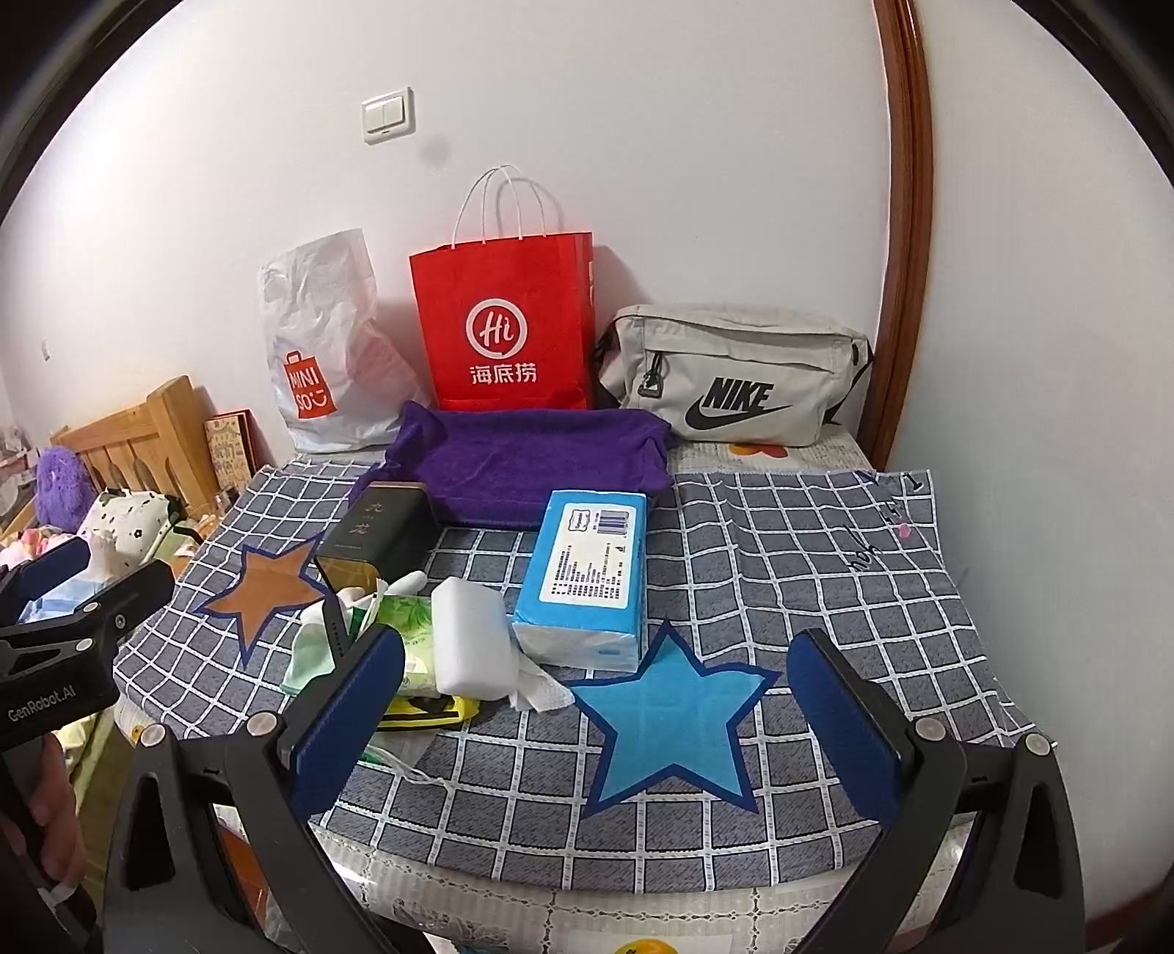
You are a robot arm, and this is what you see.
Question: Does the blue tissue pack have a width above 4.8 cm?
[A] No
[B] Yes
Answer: [B] Yes

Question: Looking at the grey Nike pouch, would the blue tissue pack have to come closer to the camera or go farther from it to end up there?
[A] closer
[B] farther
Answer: [B] farther

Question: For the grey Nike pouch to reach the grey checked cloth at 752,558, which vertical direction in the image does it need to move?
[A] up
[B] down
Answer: [B] down

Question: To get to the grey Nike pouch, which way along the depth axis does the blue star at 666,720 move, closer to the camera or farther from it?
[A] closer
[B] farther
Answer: [B] farther

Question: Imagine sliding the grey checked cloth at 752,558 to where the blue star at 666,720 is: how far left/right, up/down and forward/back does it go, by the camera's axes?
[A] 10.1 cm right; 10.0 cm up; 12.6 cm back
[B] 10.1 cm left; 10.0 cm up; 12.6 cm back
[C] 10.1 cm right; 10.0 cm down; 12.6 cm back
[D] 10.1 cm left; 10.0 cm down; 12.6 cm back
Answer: [D] 10.1 cm left; 10.0 cm down; 12.6 cm back

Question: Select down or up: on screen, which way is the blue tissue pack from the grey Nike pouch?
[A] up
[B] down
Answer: [B] down

